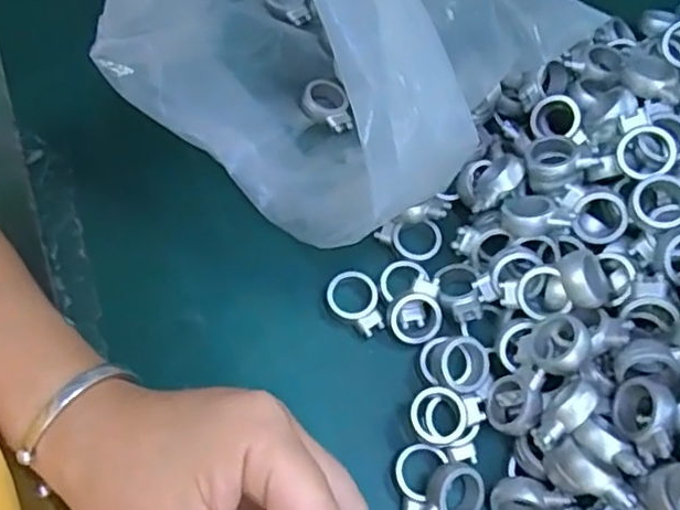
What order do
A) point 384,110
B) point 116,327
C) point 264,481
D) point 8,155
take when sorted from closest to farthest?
point 264,481 < point 384,110 < point 116,327 < point 8,155

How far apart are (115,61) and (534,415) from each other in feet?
0.805

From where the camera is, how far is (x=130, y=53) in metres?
0.307

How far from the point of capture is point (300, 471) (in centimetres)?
21.6

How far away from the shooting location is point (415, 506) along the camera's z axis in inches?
11.84

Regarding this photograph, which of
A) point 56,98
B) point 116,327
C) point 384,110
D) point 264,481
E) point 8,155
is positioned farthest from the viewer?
point 8,155

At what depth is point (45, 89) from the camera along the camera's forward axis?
411 millimetres

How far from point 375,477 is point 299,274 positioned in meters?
0.105

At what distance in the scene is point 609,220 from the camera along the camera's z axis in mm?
334

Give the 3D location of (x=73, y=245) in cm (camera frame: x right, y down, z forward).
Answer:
(-14.0, -0.5, 35.5)

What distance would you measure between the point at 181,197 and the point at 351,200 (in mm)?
96

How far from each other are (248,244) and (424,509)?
0.155m

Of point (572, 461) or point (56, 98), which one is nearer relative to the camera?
point (572, 461)

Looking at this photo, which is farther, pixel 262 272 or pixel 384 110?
pixel 262 272

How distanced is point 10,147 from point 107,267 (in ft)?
3.255

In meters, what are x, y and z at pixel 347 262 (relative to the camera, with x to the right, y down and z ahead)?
(0.004, 0.004, 0.346)

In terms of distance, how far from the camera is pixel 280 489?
0.690ft

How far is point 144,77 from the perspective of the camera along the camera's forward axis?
321 millimetres

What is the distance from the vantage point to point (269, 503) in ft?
0.694

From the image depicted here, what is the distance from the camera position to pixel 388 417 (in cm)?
32.5

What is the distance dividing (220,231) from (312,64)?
10.9 centimetres

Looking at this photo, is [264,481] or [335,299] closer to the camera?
[264,481]

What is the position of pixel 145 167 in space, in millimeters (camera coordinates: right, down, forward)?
(-107, -48, 371)
